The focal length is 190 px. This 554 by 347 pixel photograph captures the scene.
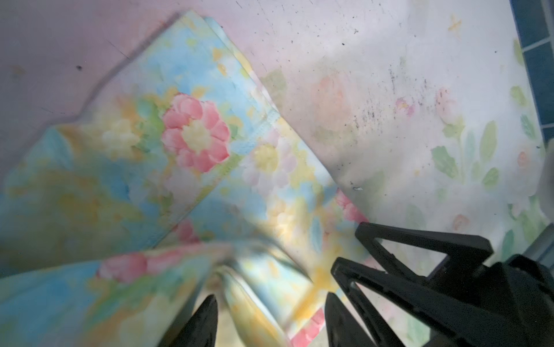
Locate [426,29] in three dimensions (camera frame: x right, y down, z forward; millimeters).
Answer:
(177, -168, 221)

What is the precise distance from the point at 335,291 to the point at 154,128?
0.192 metres

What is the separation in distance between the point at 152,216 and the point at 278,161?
10.1 centimetres

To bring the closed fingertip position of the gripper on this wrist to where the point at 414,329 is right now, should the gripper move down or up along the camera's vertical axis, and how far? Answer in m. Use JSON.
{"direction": "down", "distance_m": 0.103}

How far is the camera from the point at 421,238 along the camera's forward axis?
0.459 feet

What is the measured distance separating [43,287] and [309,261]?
0.168m

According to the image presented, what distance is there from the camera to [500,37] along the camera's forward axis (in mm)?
260

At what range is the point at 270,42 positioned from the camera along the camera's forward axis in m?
0.168

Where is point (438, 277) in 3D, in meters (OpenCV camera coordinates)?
(0.114, 0.057, 0.131)

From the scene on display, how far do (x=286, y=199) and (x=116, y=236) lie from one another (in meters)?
0.124

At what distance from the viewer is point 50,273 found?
0.106 m

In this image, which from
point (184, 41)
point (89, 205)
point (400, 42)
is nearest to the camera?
point (89, 205)

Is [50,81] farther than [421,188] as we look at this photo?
No

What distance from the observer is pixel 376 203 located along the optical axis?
0.684 feet

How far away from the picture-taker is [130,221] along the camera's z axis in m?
0.132

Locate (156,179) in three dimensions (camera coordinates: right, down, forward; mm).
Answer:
(-80, -5, 137)

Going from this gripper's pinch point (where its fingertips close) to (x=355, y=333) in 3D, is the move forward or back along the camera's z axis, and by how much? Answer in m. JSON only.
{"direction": "back", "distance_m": 0.023}

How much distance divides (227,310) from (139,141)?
0.417 feet

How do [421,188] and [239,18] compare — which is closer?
[239,18]

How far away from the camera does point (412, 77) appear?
0.716 feet

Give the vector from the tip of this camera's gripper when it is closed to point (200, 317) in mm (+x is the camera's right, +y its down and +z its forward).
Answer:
(-29, 0, -12)

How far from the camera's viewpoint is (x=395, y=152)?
0.214 meters

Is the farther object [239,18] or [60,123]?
[239,18]

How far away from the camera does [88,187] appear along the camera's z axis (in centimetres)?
12.6

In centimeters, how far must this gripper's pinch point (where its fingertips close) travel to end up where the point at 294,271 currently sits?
7.0

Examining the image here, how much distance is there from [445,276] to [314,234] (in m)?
0.090

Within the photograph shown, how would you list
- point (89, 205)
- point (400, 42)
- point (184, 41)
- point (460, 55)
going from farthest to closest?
point (460, 55), point (400, 42), point (184, 41), point (89, 205)
